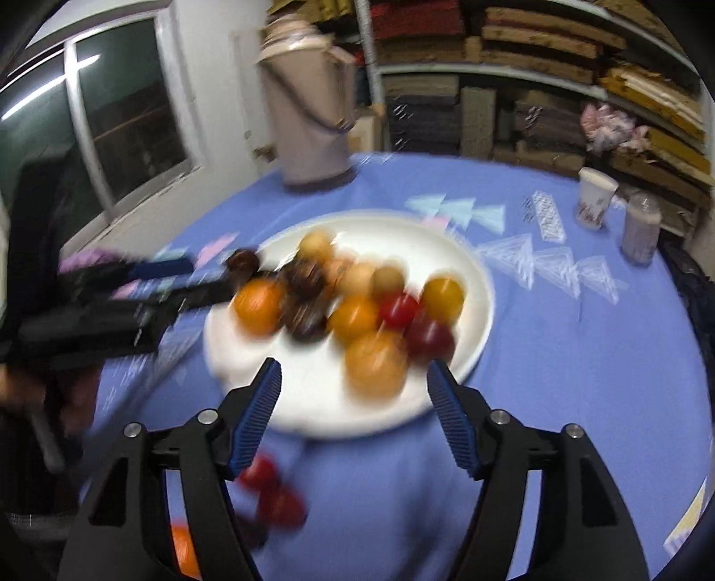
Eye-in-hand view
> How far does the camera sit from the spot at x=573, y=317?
About 206 millimeters
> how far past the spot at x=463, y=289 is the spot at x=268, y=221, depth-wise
About 239 millimeters
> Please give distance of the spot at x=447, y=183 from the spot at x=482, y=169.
About 139 millimeters
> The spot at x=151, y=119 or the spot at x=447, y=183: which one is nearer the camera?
The spot at x=447, y=183
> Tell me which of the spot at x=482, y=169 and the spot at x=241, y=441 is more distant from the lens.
The spot at x=482, y=169
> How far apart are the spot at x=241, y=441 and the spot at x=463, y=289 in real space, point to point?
About 193 millimeters
